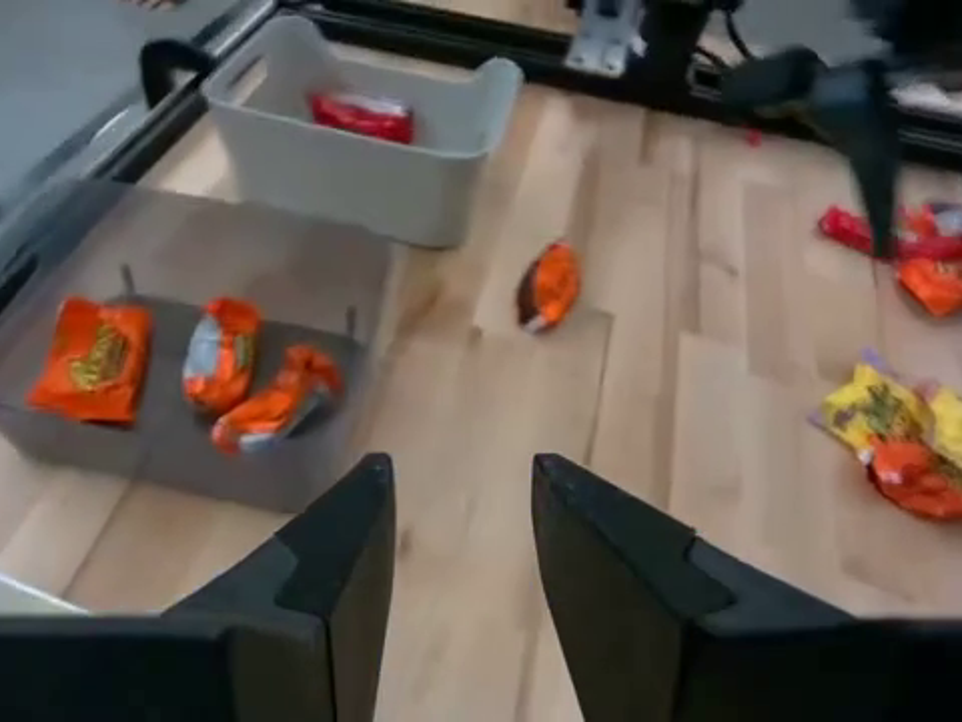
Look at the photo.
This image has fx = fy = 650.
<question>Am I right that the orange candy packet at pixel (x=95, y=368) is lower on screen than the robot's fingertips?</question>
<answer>No.</answer>
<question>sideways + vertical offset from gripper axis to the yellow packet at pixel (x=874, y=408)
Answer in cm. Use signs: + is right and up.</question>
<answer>(+26.2, -9.5)</answer>
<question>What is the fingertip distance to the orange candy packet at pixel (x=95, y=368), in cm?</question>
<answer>29.6</answer>
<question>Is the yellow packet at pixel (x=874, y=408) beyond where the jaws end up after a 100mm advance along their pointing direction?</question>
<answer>Yes.</answer>
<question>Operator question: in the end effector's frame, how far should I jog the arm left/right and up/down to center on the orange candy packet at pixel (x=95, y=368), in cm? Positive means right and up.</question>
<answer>(-17.8, -6.3)</answer>
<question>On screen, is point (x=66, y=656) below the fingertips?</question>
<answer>Yes.</answer>
